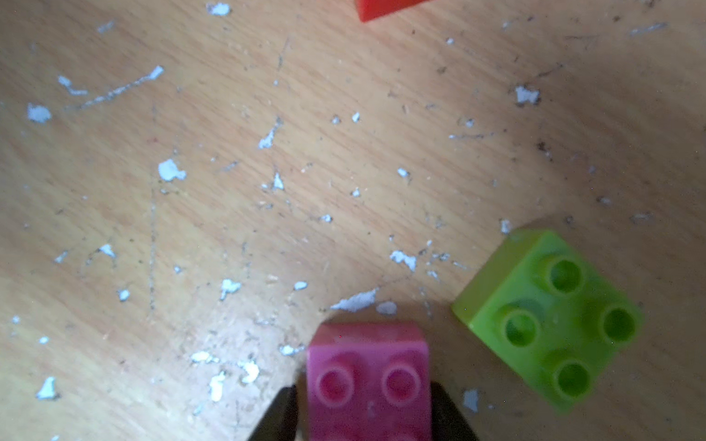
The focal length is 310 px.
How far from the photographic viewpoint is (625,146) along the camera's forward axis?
0.323ft

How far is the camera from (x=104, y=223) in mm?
103

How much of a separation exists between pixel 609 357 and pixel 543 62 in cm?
8.2

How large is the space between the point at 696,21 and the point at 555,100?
4.9 centimetres

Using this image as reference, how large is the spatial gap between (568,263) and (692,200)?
5.7 cm

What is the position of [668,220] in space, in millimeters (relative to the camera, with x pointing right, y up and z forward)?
(98, 0, 97)

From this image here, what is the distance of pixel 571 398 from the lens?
7.4cm

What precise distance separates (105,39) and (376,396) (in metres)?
0.137

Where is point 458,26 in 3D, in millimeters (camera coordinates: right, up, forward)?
(34, 58, 102)

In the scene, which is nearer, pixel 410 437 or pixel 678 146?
pixel 410 437

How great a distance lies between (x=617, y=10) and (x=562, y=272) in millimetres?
83

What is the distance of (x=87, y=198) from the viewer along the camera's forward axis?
0.103 metres

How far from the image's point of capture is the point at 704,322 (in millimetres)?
96

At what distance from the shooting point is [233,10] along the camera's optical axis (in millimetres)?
104

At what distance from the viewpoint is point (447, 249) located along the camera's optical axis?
0.324 ft

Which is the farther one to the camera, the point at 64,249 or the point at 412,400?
the point at 64,249

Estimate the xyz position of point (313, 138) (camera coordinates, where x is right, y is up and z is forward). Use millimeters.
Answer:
(-13, 25, 102)

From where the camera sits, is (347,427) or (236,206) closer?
(347,427)

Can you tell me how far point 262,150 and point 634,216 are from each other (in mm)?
119

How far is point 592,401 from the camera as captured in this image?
9.6 centimetres

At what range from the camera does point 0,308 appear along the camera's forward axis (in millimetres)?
103
